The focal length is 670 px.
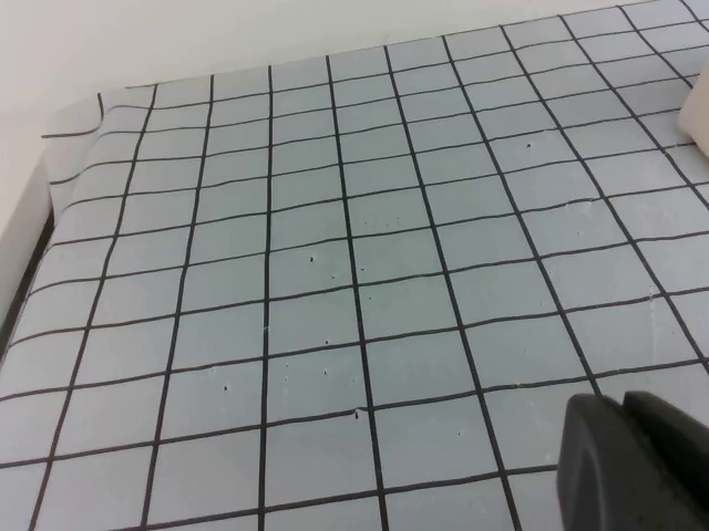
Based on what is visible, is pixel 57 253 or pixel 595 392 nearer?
pixel 595 392

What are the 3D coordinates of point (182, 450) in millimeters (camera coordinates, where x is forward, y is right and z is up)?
(290, -72, -73)

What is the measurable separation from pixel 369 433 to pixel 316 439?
23 millimetres

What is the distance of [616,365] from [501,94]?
0.805 ft

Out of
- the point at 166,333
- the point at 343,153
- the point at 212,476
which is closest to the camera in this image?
the point at 212,476

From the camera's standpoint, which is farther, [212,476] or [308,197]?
[308,197]

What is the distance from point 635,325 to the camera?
30.9 cm

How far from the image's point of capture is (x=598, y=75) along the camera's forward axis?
1.558ft

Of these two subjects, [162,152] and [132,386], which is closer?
[132,386]

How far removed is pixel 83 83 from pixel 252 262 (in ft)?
0.93

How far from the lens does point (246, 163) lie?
1.485 ft

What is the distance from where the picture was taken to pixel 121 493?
279 mm

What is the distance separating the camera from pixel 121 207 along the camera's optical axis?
0.43 meters

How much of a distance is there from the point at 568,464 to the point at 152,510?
0.21 m

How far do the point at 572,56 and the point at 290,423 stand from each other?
361 mm

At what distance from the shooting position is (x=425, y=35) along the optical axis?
551mm

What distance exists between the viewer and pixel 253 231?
397mm

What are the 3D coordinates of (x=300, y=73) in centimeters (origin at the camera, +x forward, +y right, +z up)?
(53.9, -4.0, 16.6)

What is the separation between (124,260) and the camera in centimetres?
39.1

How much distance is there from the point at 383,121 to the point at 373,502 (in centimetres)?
28.8

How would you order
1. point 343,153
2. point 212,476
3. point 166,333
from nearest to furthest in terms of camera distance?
point 212,476 < point 166,333 < point 343,153

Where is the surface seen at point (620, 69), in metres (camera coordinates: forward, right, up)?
(0.478, 0.190, 0.149)

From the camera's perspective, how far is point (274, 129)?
481 millimetres
